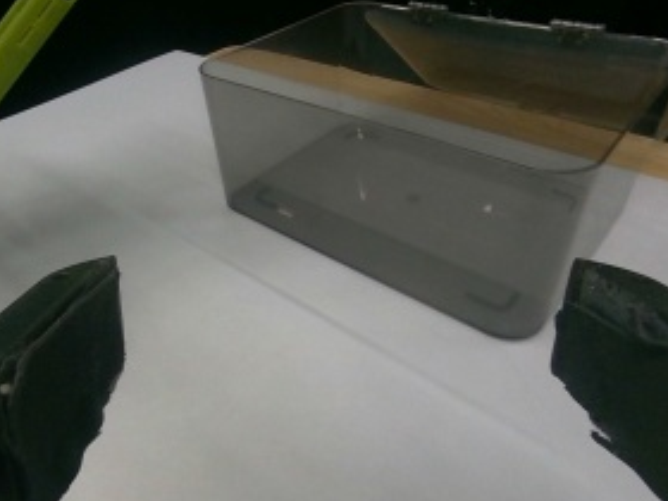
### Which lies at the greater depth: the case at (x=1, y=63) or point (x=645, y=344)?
the case at (x=1, y=63)

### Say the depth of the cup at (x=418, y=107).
not in view

